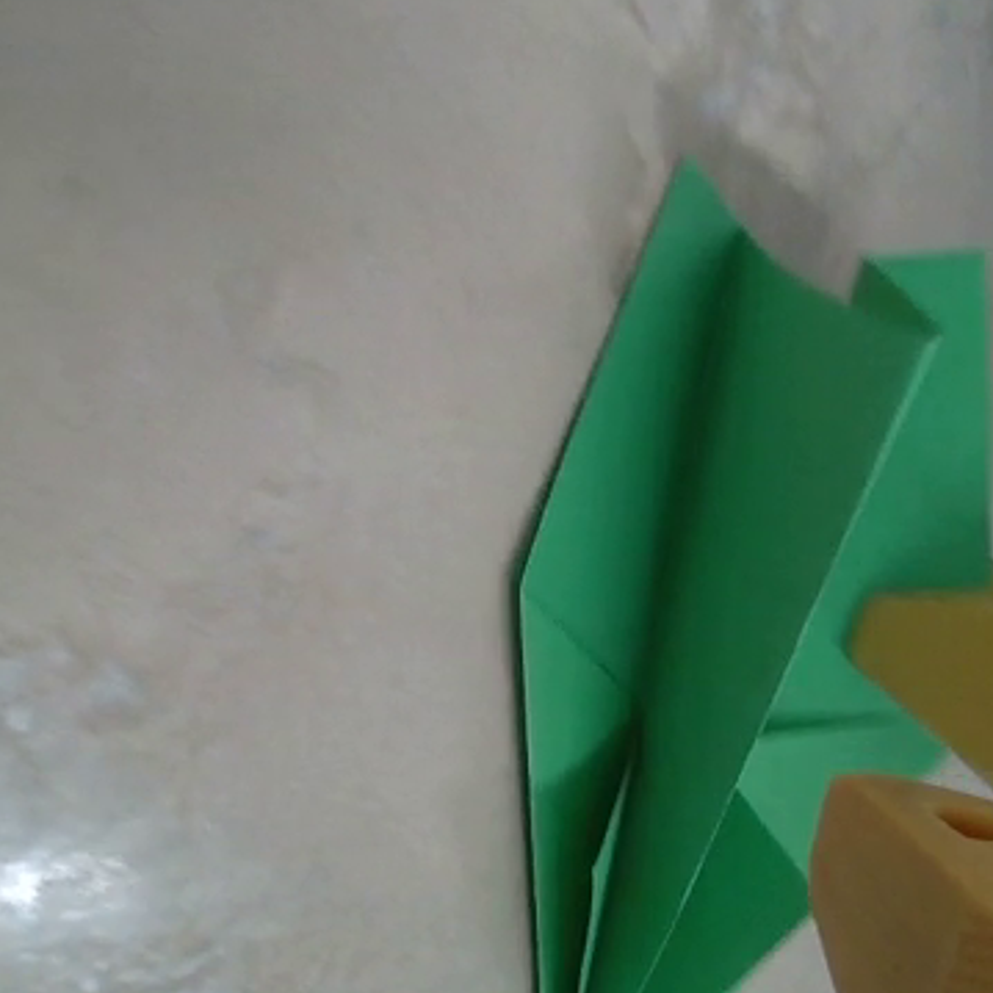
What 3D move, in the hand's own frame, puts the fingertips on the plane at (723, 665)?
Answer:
Shift 6.1 centimetres to the right, 5.0 centimetres down and 8.6 centimetres forward.
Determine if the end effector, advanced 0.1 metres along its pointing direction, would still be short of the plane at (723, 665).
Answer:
No
